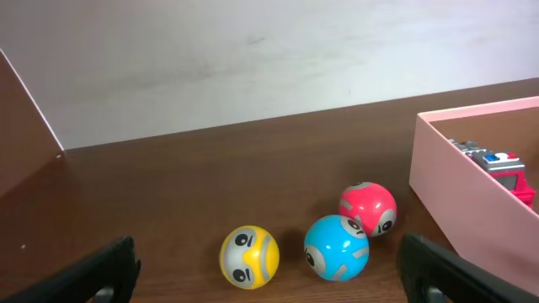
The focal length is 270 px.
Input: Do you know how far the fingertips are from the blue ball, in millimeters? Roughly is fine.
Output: I'd put it at 156 mm.
